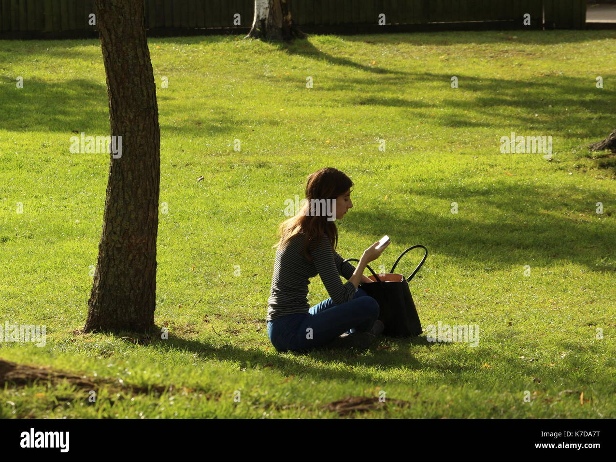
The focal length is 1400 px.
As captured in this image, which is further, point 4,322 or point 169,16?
point 169,16

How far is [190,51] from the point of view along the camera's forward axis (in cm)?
4210

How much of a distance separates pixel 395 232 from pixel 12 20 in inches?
1087

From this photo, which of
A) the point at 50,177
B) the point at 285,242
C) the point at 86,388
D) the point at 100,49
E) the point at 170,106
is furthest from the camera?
the point at 100,49

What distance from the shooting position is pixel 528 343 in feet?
41.2

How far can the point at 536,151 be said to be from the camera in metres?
26.8

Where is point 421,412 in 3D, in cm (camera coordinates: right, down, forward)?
(66, 105, 809)

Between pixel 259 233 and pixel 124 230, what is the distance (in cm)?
784

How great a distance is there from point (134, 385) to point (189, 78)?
3018cm

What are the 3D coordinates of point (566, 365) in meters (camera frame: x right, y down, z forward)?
(2.12, 1.10, 11.47)

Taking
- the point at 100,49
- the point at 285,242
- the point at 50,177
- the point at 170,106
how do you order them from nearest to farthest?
the point at 285,242, the point at 50,177, the point at 170,106, the point at 100,49

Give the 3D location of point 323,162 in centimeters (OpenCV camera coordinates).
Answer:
(29, -126, 2591)

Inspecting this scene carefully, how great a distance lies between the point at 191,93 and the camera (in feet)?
116

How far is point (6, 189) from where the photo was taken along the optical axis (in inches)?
902

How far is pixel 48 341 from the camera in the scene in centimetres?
1182

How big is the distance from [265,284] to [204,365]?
18.3 feet

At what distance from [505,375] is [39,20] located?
36144 mm

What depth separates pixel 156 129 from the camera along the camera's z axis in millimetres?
12018

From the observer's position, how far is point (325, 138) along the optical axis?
95.3ft

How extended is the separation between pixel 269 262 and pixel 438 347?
5.80 metres

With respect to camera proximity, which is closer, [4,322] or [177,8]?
[4,322]

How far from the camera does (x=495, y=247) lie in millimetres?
18731

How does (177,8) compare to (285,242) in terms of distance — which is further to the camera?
(177,8)
